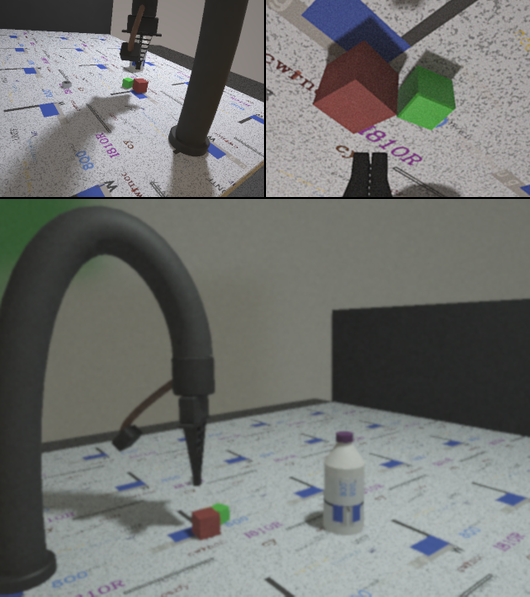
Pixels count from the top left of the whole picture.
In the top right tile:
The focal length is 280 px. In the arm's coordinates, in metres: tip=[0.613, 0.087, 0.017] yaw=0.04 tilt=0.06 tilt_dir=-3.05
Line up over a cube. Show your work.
Cube: pixel (425, 98)
Where the gripper would land: (384, 52)
Offset right in the picture ≈ 0.028 m
Offset up in the picture ≈ -0.013 m
Picture right, in the arm's axes = (cos(yaw), sin(yaw)) = (cos(0.04), sin(0.04)) = (0.999, 0.040)
Picture up, in the arm's axes = (-sin(yaw), cos(yaw)) = (-0.040, 0.999)
Move = offset right × picture right + offset up × picture up = 0.028 × (0.999, 0.040) + (-0.013) × (-0.040, 0.999) = (0.028, -0.012) m
Goal = tip + move = (0.613, 0.087) + (0.028, -0.012) = (0.641, 0.075) m
Length of the move = √(0.028² + (-0.012)²) = 0.030 m
Lined up already (within 0.02 m)? 0.030 ≥ 0.02, so no
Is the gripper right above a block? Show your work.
Block: pixel (359, 89)
Where the gripper would land: (384, 52)
Offset right in the picture ≈ -0.012 m
Offset up in the picture ≈ 0.001 m
Picture right, in the arm's axes = (cos(yaw), sin(yaw)) = (cos(0.04), sin(0.04)) = (0.999, 0.040)
Picture up, in the arm's axes = (-sin(yaw), cos(yaw)) = (-0.040, 0.999)
Move = offset right × picture right + offset up × picture up = -0.012 × (0.999, 0.040) + 0.001 × (-0.040, 0.999) = (-0.012, 0.001) m
Goal = tip + move = (0.613, 0.087) + (-0.012, 0.001) = (0.601, 0.088) m
Length of the move = √((-0.012)² + 0.001²) = 0.012 m
Lined up (within 0.02 m)? 0.012 < 0.02, so yes
